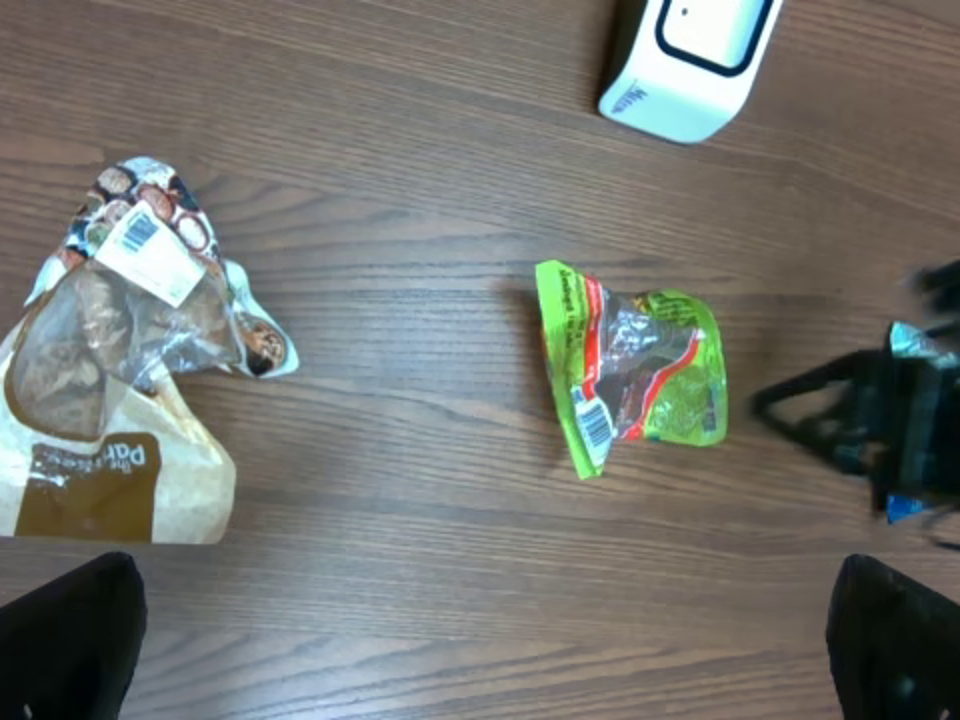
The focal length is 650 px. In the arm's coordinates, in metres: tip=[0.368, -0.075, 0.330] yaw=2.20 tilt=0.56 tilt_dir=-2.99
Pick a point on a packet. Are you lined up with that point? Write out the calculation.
Packet: at (631, 343)
Where the gripper would land: (328, 431)
Error right in the image ≈ 0.183 m
Error up in the image ≈ 0.059 m
Image right, in the arm's axes = (cos(yaw), sin(yaw)) = (cos(2.20), sin(2.20)) = (-0.589, 0.808)
Image up, in the arm's axes = (-sin(yaw), cos(yaw)) = (-0.808, -0.589)
Move = error right · image right + error up · image up = 0.183 · (-0.589, 0.808) + 0.059 · (-0.808, -0.589) = (-0.155, 0.113) m
New position = tip + move = (0.368, -0.075) + (-0.155, 0.113) = (0.213, 0.038) m
Length of the move = √((-0.155)² + 0.113²) = 0.192 m
Lined up (within 0.02 m)? 0.192 ≥ 0.02, so no
